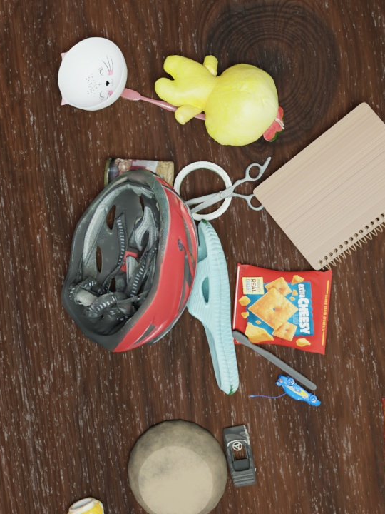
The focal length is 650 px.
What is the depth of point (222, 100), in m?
0.96
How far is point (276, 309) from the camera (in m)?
1.01
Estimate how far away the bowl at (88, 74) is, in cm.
103.9
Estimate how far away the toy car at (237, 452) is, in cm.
103.1
